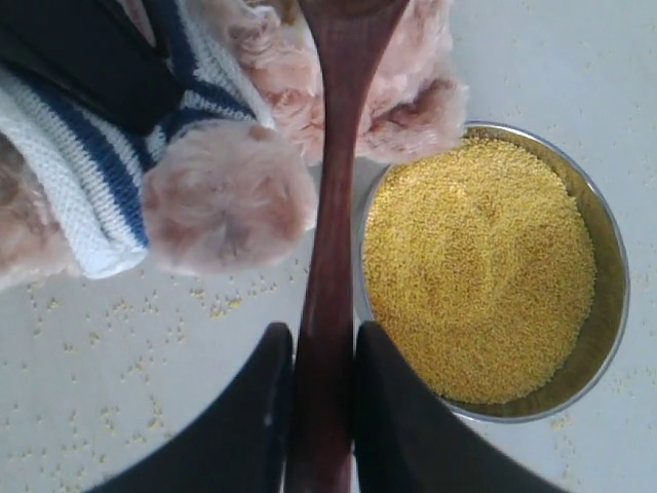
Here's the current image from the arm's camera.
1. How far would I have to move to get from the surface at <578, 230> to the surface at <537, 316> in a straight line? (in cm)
Estimated: 5.2 cm.
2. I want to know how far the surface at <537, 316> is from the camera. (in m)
I'd estimate 0.261 m.
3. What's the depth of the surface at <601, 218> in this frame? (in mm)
About 263 mm.
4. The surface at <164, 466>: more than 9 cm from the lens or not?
no
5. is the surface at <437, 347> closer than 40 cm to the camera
yes
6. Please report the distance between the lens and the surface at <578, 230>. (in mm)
I'd estimate 270 mm.
